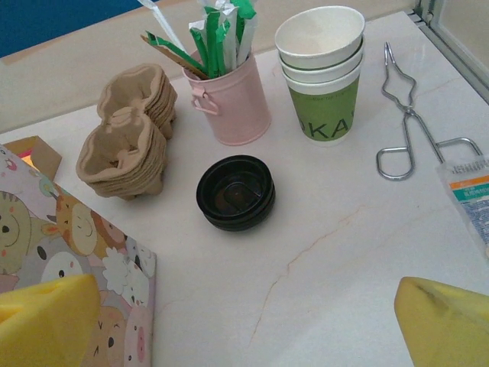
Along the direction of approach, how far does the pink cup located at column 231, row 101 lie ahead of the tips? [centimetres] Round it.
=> Approximately 31 centimetres.
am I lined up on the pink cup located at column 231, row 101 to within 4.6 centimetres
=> Yes.
